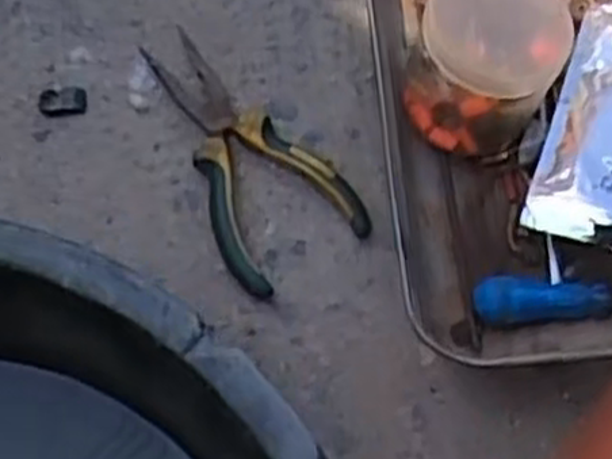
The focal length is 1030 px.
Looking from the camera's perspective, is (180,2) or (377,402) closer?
(377,402)

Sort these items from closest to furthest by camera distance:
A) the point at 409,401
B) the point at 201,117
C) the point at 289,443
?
the point at 289,443 < the point at 409,401 < the point at 201,117

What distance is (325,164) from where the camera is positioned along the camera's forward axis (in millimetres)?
626

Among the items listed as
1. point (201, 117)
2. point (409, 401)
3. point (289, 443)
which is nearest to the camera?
point (289, 443)

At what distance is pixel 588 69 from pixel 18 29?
0.373 meters

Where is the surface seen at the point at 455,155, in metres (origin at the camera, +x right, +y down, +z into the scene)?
(0.091, -0.045, 0.615)

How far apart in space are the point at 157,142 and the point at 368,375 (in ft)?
0.651

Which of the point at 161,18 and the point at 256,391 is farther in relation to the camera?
the point at 161,18

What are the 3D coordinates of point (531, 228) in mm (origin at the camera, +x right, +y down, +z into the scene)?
(128, -1, 576)

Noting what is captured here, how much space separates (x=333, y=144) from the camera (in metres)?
0.646

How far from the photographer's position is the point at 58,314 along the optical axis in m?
0.486

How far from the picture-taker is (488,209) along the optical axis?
2.025ft

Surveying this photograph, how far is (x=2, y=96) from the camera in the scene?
0.672m

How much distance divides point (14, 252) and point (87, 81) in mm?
223

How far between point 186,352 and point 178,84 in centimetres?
25.4

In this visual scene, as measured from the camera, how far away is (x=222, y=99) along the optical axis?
2.170 ft

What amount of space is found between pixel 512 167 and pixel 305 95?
0.468ft

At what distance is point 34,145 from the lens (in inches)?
25.91

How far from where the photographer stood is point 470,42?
569 mm

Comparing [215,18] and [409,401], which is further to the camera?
[215,18]

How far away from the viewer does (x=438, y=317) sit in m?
0.595

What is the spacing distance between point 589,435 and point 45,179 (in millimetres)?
452

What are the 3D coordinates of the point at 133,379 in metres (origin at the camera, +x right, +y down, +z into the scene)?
(-0.078, 0.068, 0.482)
